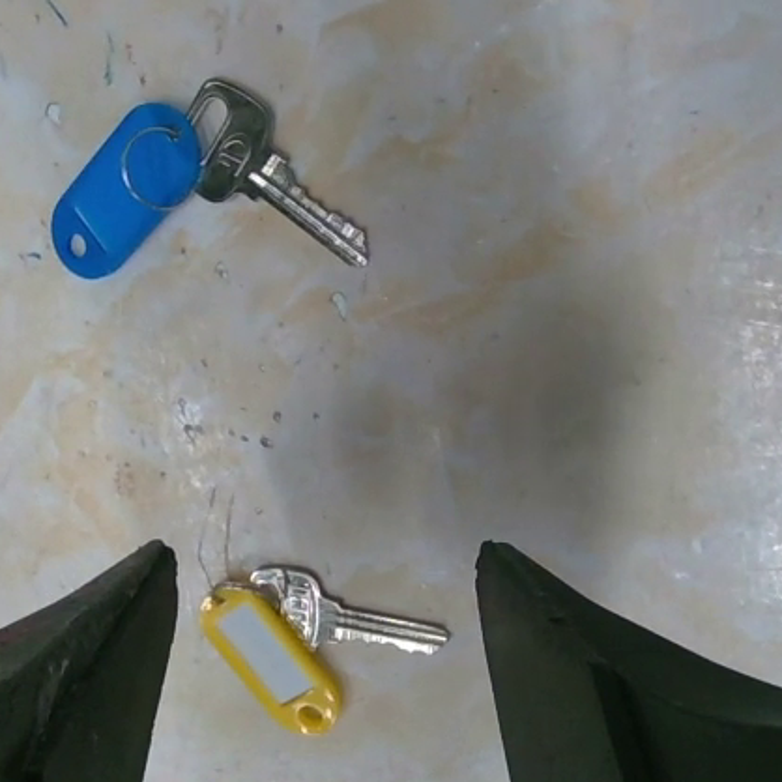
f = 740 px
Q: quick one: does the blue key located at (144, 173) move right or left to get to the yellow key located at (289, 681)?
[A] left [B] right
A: [B] right
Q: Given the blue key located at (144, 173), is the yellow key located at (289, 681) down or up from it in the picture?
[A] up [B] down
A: [B] down
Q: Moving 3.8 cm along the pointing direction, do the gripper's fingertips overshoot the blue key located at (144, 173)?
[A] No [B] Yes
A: [A] No
